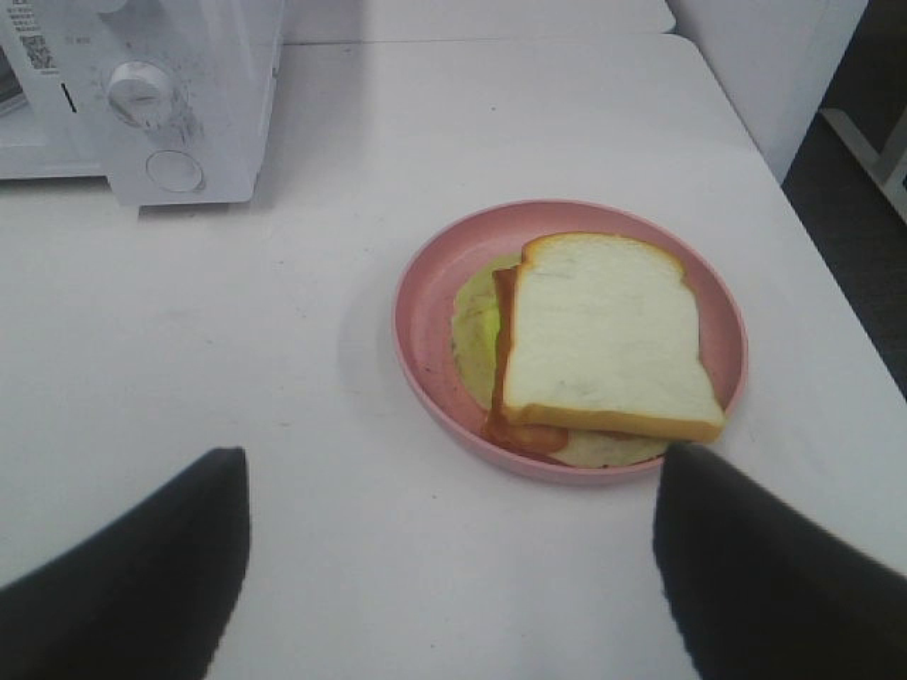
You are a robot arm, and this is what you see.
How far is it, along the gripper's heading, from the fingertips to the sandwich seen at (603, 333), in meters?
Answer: 0.251 m.
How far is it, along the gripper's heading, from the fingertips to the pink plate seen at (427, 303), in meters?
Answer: 0.324 m.
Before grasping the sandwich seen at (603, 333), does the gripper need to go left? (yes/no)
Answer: No.
